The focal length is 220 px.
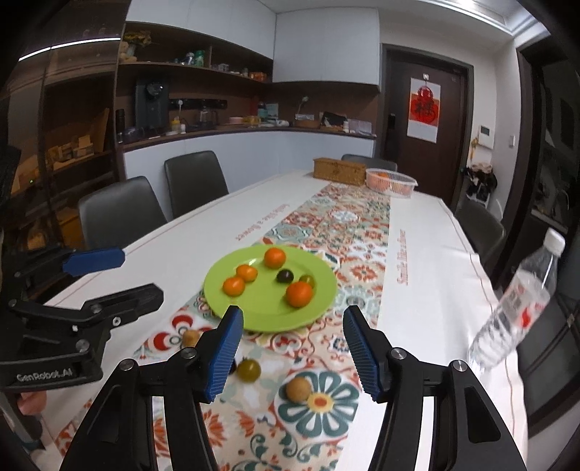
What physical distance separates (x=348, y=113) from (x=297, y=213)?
71.40 inches

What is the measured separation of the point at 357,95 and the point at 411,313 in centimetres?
219.0

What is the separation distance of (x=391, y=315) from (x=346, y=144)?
1.837 metres

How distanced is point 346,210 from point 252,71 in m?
2.155

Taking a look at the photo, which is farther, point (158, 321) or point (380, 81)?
point (380, 81)

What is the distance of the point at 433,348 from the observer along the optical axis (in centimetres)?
26.3

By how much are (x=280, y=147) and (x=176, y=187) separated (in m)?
1.311

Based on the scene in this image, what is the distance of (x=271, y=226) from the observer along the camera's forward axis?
58.2cm

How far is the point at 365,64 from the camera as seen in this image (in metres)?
1.342

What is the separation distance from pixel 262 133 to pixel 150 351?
6.032 feet

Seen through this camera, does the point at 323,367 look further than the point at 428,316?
No

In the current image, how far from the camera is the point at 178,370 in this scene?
65mm

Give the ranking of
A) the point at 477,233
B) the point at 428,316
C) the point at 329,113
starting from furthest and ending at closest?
the point at 329,113 → the point at 477,233 → the point at 428,316

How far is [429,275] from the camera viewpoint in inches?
16.58

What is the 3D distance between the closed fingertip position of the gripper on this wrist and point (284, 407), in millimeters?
155

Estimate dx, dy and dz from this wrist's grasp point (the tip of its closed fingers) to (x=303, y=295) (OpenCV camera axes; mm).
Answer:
(13, 30, 189)

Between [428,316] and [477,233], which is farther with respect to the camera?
[477,233]

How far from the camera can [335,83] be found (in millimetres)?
1609

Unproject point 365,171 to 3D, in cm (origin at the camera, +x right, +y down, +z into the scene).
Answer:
(35.1, -38.0, 101.1)

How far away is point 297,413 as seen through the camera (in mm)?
196

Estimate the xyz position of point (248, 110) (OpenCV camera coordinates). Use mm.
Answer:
(-480, -1492, 2036)

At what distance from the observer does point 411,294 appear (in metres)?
0.369

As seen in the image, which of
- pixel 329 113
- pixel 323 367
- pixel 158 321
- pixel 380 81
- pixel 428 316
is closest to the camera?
pixel 323 367

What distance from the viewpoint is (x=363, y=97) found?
1.736 meters

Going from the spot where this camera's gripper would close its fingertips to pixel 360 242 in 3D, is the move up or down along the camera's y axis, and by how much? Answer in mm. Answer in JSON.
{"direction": "up", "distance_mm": 53}

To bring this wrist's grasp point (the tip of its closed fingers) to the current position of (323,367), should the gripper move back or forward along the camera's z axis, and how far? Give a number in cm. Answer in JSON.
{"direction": "forward", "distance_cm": 12.0}

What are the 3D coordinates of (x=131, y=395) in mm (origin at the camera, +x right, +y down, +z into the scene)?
(-54, 48, 47)
